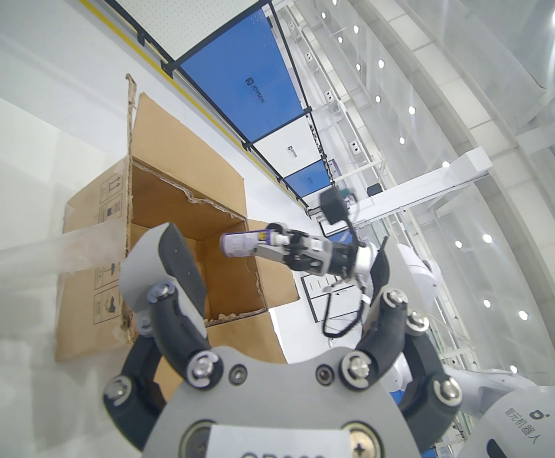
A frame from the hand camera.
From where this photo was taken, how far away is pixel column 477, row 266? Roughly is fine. 537 cm.
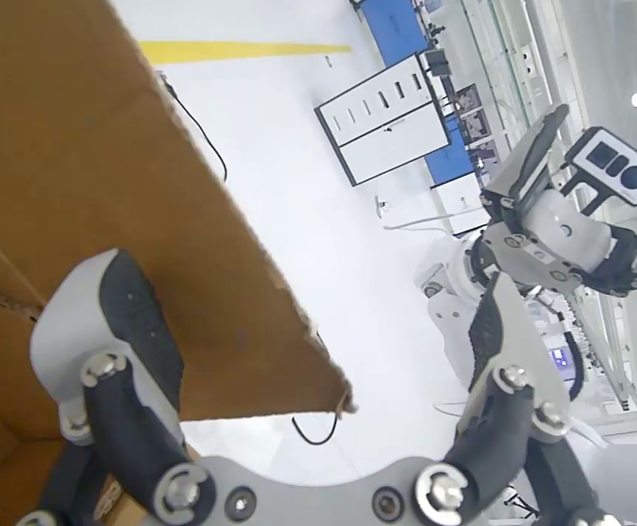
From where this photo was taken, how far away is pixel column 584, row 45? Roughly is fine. 487 cm.
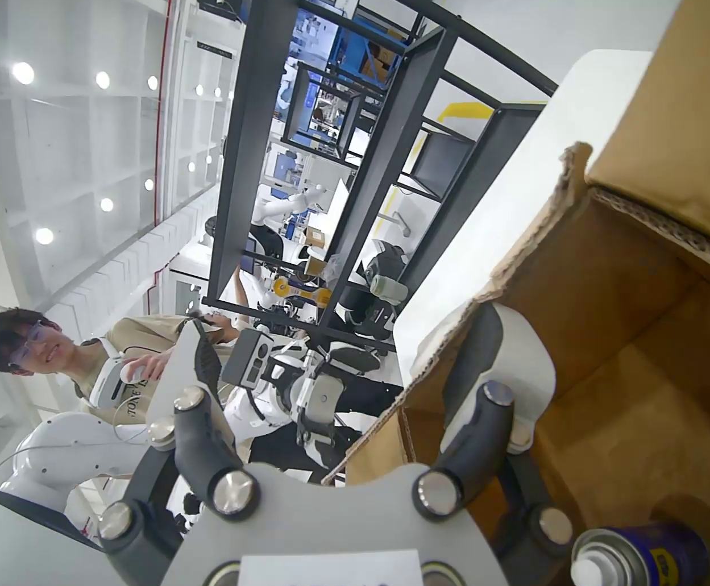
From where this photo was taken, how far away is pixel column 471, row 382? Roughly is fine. 8 cm.
